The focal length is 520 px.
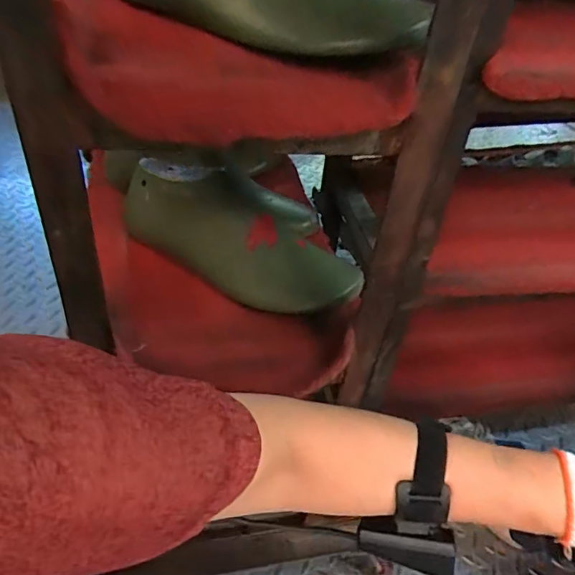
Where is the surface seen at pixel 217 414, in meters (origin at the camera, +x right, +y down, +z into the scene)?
(-0.041, 0.074, 0.303)

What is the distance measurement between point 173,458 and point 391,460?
6.04 inches

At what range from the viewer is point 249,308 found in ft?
1.554

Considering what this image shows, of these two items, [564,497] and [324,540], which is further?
[324,540]

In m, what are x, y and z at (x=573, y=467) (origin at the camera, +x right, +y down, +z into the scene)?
(0.199, 0.125, 0.360)

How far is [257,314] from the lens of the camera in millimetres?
465

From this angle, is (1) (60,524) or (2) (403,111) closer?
(1) (60,524)

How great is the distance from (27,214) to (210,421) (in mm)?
1132

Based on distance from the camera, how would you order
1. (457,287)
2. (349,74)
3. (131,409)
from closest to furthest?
(131,409)
(349,74)
(457,287)

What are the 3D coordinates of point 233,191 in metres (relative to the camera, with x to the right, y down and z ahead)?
(-0.051, -0.091, 0.487)

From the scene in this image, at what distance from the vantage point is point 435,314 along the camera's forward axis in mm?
819

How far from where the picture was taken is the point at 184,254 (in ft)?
1.676

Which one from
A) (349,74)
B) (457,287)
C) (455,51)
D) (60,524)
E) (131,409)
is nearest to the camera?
(60,524)

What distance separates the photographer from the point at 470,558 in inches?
29.27

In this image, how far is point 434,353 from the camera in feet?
2.709

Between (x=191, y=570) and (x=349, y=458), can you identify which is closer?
(x=349, y=458)

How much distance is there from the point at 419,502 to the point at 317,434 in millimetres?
84

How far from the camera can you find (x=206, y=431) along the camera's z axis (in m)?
0.293

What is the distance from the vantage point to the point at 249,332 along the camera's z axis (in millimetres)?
443

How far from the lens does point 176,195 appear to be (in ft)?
1.630

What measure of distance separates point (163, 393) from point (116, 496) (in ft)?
0.201

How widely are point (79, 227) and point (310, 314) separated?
223mm

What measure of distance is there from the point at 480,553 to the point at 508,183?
550 mm
